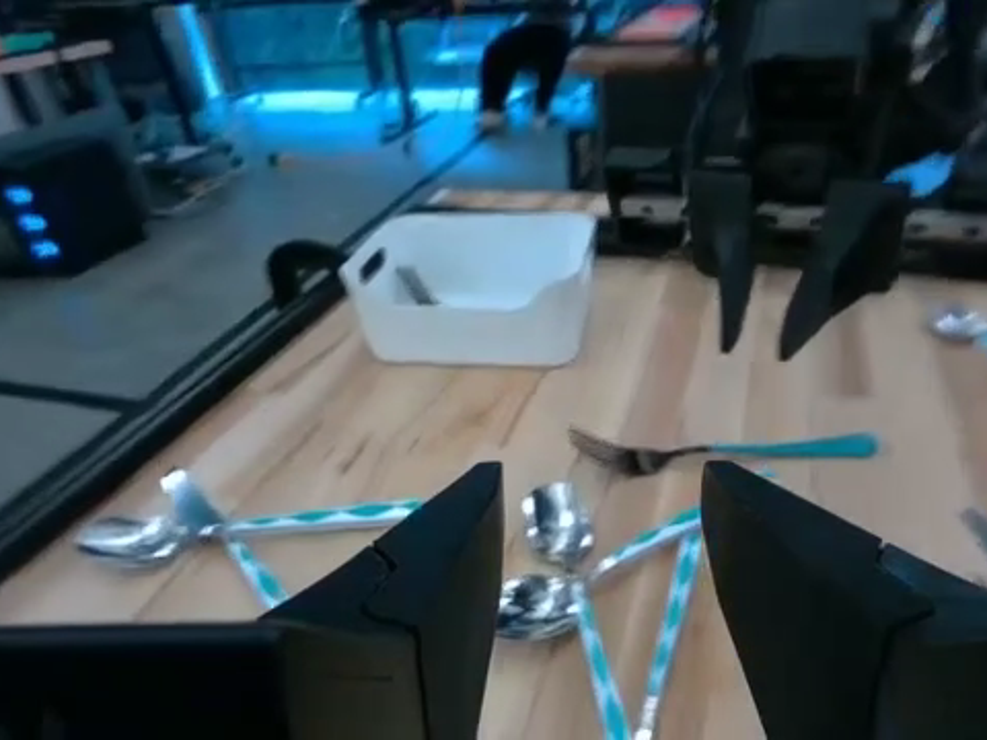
Question: Find the true width of the spoon at column 558, row 521. In cm, please. Use a full sentence.
Answer: The estimated width of the spoon at column 558, row 521 is 4 centimeters.

Question: Which of the spoon at column 558, row 521 or the fork is the shorter distance from the camera? Use a full sentence.
Answer: Of the spoon at column 558, row 521 and the fork, the one in front from the camera's view is the spoon.

Question: Give the 3D distance separating the spoon at column 558, row 521 and the fork at column 640, row 461. In cm, please. Use a full sentence.
Answer: The distance of the spoon at column 558, row 521 from the fork at column 640, row 461 is about 9 centimeters.

